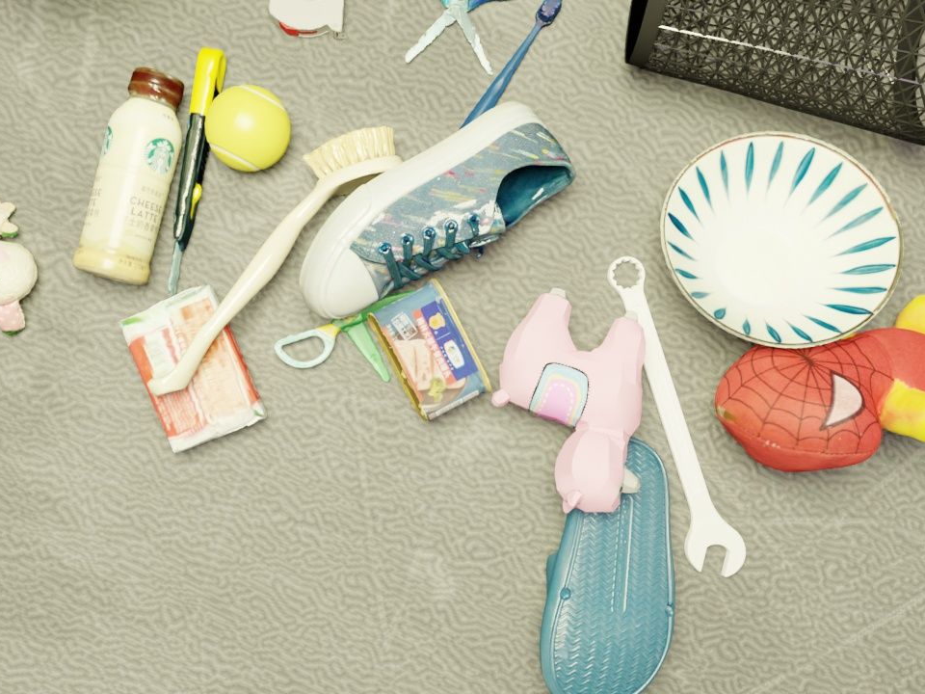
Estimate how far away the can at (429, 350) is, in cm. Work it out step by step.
Opposite edges: (401, 298), (458, 406)
Real size across the line of sight ~ 9.5 cm
Apparent size = sqrt((458 - 401)**2 + (406 - 298)**2) = 122 px
Focal length ~ 880 px
Depth = focal length * real size / apparent size = 880 * 9.5 / 122 = 68.5 cm
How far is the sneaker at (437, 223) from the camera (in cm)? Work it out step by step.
Opposite edges: (300, 287), (555, 138)
Real size across the line of sight ~ 22.2 cm
Apparent size = sqrt((555 - 300)**2 + (287 - 138)**2) = 295 px
Depth = focal length * real size / apparent size = 880 * 22.2 / 295 = 66.2 cm
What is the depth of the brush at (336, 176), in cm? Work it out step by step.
Opposite edges: (391, 128), (148, 383)
Real size across the line of sight ~ 26.8 cm
Apparent size = sqrt((391 - 148)**2 + (383 - 128)**2) = 352 px
Depth = focal length * real size / apparent size = 880 * 26.8 / 352 = 67.0 cm
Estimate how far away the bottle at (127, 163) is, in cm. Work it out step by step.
Opposite edges: (162, 71), (109, 280)
Real size across the line of sight ~ 16.6 cm
Apparent size = sqrt((162 - 109)**2 + (280 - 71)**2) = 216 px
Depth = focal length * real size / apparent size = 880 * 16.6 / 216 = 67.6 cm
